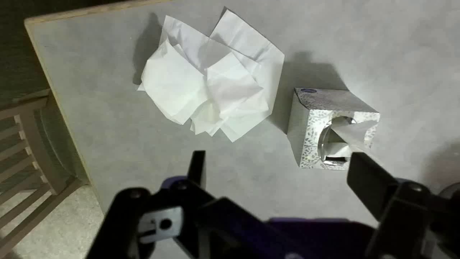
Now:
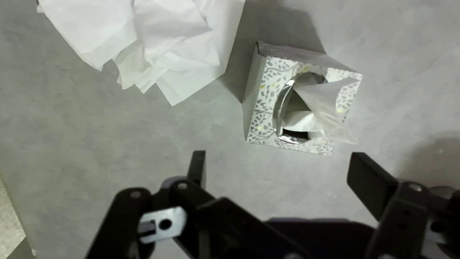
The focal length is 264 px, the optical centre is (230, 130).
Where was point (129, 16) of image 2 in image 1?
[201, 85]
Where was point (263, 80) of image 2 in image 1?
[308, 125]
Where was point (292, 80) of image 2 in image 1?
[329, 123]
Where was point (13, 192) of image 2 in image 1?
hidden
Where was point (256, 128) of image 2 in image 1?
[306, 157]
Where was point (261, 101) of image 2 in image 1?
[308, 139]
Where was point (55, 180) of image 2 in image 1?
hidden
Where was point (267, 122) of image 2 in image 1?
[313, 152]
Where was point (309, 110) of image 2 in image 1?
[345, 142]
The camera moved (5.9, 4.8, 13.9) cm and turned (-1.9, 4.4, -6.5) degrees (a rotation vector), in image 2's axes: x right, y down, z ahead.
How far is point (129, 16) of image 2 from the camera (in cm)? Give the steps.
Same point in image 1: (201, 85)
Lens distortion: small
Without the rotation = (201, 85) rotated by (1.9, -4.4, 6.5) degrees = (186, 71)
Disparity in x = 186 - 129 = 57 px
Pixels from centre = 186 - 230 = -44 px
Depth = (focal length * move right - pixels from centre * move ahead) / disparity = (264 * 5.9 - (-44) * 13.9) / 57 = (1557.6 - (-611.6)) / 57 = 2169.2 / 57 = 38.1 cm
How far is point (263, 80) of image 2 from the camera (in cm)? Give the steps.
Same point in image 1: (308, 125)
Lens distortion: small
Without the rotation = (308, 125) rotated by (1.9, -4.4, 6.5) degrees = (287, 124)
Disparity in y = 124 - 80 = 44 px
Pixels from centre = 124 - 130 = -6 px
Depth = (focal length * move down - pixels from centre * move ahead) / disparity = (264 * 4.8 - (-6) * 13.9) / 44 = (1267.2 - (-83.4)) / 44 = 1350.6 / 44 = 30.7 cm
